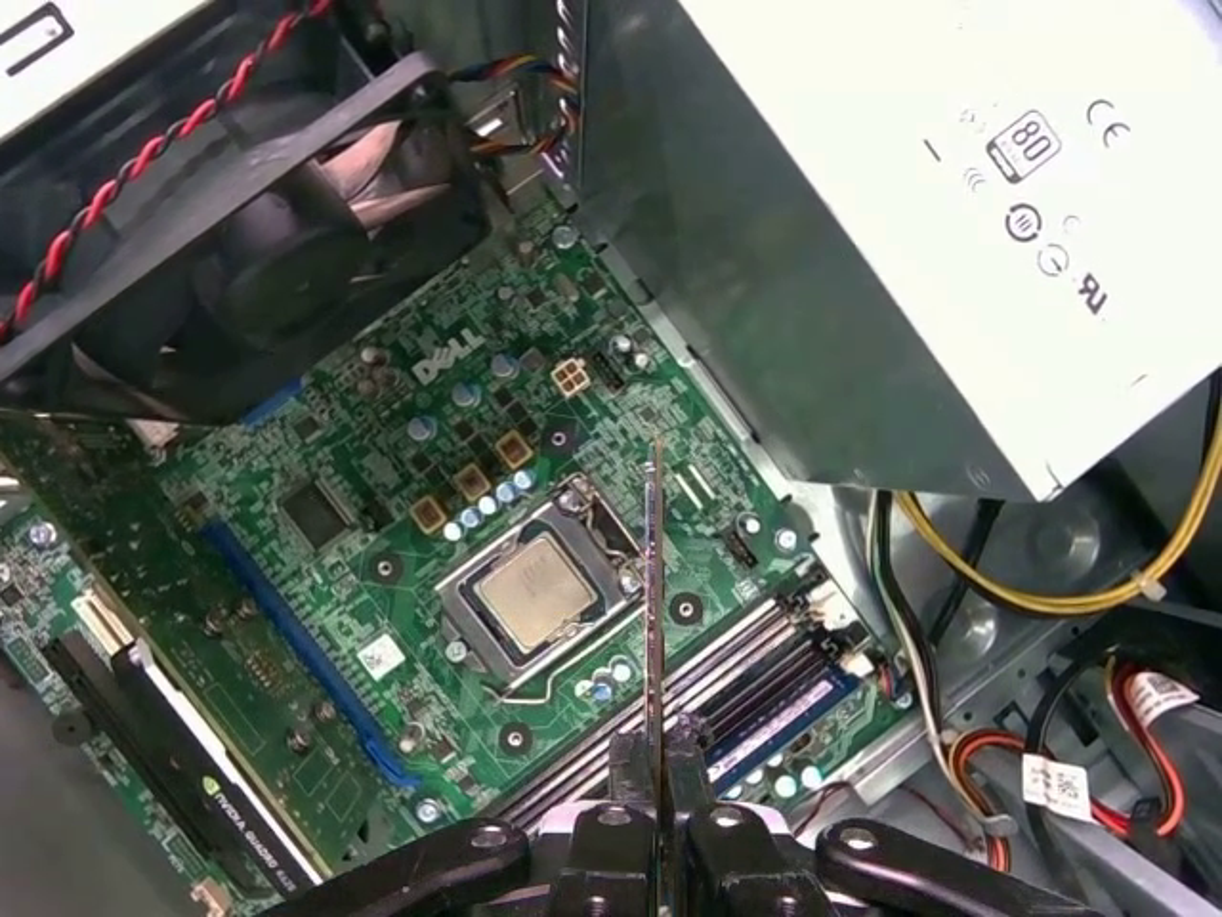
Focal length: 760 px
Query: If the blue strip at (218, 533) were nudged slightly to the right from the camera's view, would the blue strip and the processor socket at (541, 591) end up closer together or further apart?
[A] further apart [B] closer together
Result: B
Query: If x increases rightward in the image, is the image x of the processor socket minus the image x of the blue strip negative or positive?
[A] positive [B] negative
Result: A
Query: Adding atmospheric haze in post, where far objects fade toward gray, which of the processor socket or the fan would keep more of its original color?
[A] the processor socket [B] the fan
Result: B
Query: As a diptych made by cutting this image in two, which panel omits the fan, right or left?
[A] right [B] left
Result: A
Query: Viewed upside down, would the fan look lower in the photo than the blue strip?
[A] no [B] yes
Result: B
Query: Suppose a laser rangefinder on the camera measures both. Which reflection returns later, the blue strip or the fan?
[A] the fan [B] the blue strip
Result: B
